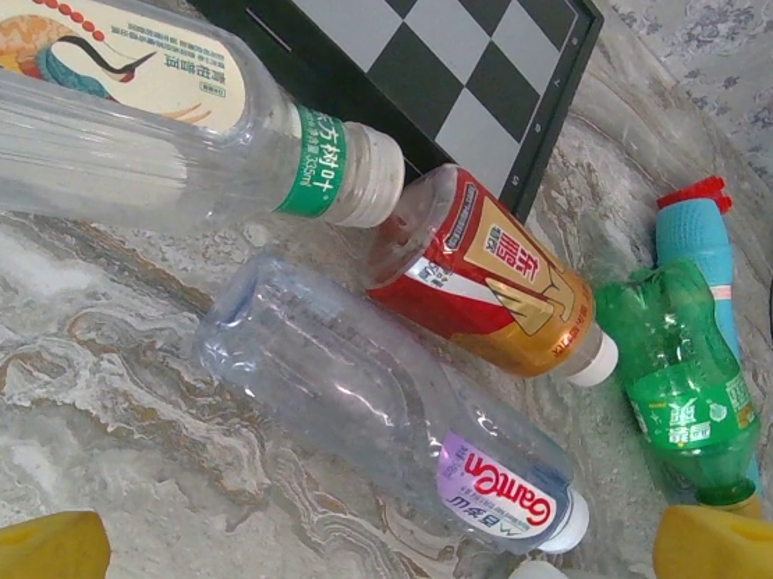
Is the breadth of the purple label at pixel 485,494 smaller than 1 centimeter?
No

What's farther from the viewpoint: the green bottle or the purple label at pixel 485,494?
green bottle

